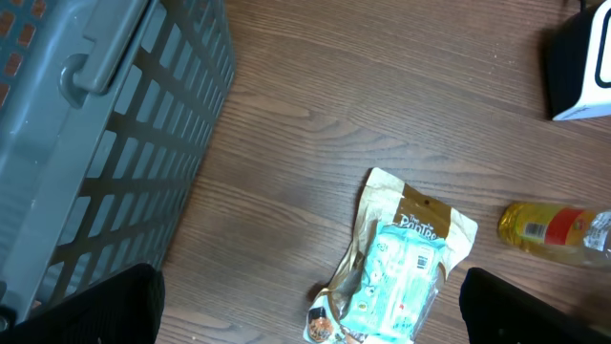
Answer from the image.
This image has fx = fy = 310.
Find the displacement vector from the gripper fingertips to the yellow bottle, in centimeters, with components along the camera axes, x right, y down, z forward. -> (25.7, 2.7, 21.6)
